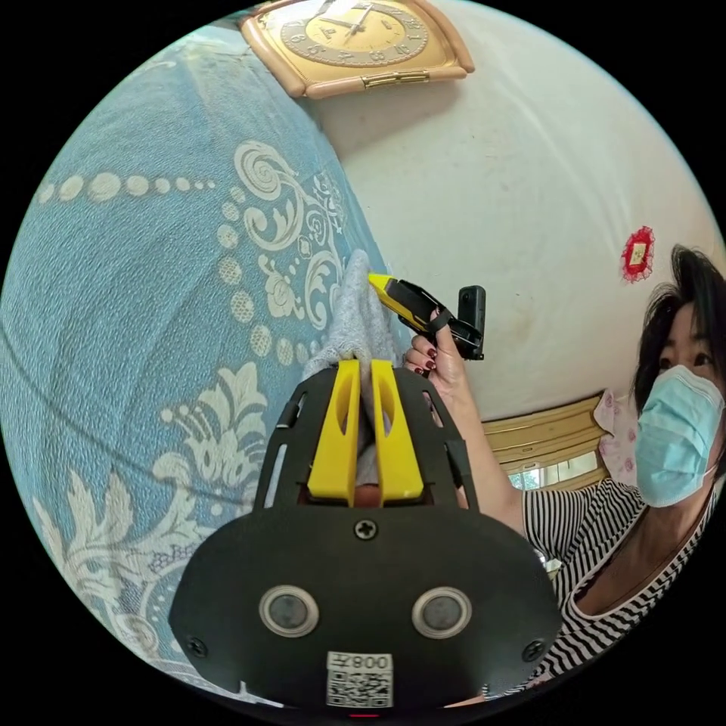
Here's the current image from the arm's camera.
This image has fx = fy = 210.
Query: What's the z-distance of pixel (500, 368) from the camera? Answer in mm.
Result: 855
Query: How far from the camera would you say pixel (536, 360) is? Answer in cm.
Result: 79.0
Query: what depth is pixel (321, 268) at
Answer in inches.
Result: 7.5
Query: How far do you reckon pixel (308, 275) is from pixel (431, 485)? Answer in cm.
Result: 17.3
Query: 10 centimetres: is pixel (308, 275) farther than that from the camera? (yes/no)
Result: yes
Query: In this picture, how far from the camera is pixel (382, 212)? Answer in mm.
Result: 387
